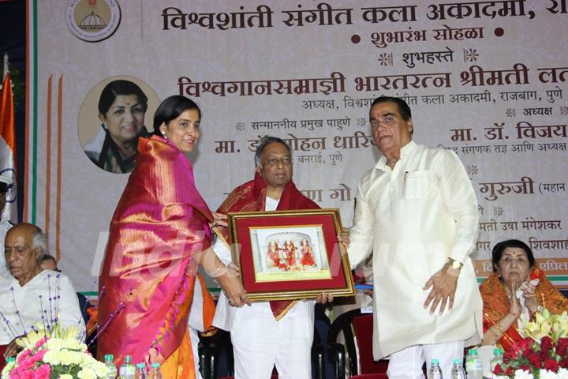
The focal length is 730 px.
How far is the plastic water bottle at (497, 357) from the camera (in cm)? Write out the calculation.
Edges: (498, 347), (493, 371)
Physical span: about 9.6 cm
Span in the image = sqrt((498 - 493)^2 + (371 - 347)^2) = 25 px
Distance = focal length * physical span / span in the image = 730 * 9.6 / 25 = 280.3 cm
